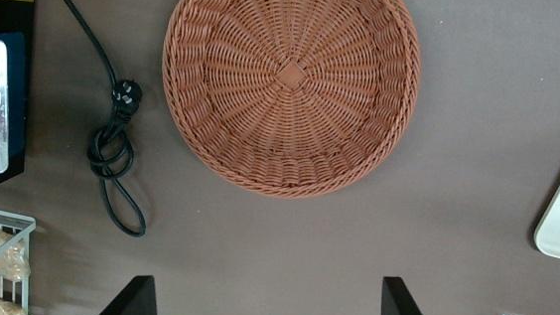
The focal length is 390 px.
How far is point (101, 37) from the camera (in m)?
0.48
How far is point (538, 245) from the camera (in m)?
0.55
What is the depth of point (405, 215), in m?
0.55
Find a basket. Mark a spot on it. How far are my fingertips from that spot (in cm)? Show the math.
Where the fingertips would meet: at (271, 282), depth ≈ 16.3 cm
Basket: at (292, 50), depth ≈ 46.7 cm
Ahead = object depth - fingertip depth = 46.7 - 16.3 = 30.4 cm
Right of the fingertips ≈ 0.2 cm
Down from the fingertips ≈ -18.5 cm
Straight-line distance = sqrt(ahead^2 + right^2 + down^2) = sqrt(30.4^2 + 0.2^2 + (-18.5)^2) = 35.6 cm
